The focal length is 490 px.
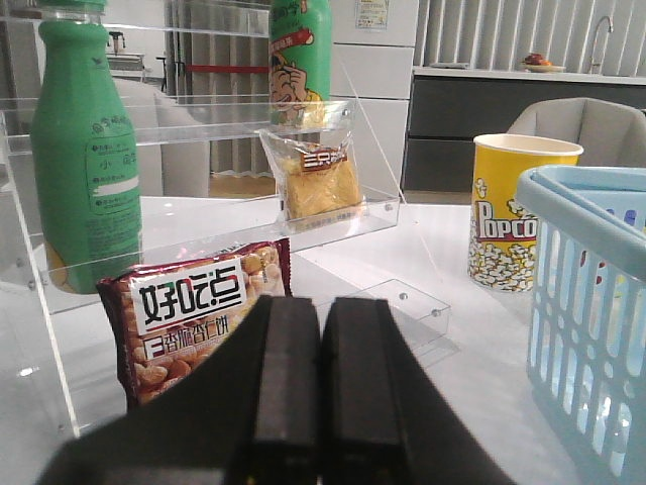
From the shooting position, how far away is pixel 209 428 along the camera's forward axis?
0.223 ft

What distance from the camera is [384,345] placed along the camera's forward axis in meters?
0.095

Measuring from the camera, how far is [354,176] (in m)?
0.502

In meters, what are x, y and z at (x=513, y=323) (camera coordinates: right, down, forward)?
(0.206, 0.113, 0.541)

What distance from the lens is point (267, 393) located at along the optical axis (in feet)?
0.261

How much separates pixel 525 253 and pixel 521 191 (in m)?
0.241

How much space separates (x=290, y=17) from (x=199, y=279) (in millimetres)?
287

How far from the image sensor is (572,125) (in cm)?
172.6

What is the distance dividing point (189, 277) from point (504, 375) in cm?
29.7

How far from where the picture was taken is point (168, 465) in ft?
0.195

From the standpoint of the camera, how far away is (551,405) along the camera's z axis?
388 mm

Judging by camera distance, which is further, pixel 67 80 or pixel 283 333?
pixel 67 80

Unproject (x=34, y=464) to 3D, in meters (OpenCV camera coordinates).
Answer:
(-0.196, 0.165, 0.337)

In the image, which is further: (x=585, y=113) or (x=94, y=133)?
(x=585, y=113)

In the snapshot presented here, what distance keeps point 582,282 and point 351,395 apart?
0.996ft

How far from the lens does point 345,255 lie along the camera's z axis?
70.6 centimetres

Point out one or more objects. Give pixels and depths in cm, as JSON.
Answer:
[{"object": "bread", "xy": [318, 182], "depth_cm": 48.4}, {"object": "peanut snack bag", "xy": [197, 313], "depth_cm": 34.3}, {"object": "yellow popcorn cup", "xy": [517, 218], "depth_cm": 57.4}]

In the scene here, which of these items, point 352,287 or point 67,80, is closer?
point 67,80
